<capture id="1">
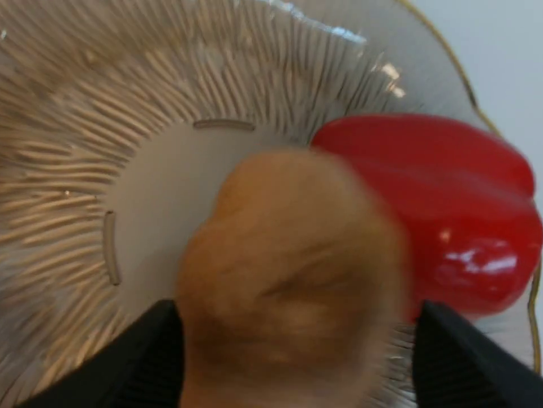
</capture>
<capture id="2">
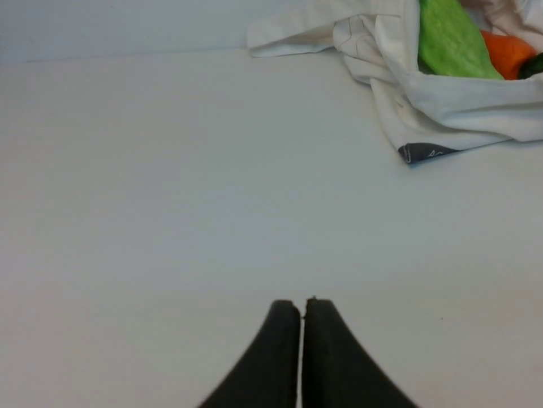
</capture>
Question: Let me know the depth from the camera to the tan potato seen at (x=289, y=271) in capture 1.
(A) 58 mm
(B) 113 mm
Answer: (B) 113 mm

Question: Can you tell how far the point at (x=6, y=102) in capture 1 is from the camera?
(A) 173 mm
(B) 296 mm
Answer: (A) 173 mm

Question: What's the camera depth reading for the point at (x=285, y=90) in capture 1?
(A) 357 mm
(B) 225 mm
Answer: (B) 225 mm

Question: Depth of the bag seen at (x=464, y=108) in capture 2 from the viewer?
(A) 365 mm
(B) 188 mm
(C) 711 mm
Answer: (A) 365 mm

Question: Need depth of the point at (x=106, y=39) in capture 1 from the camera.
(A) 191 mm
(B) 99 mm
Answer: (A) 191 mm

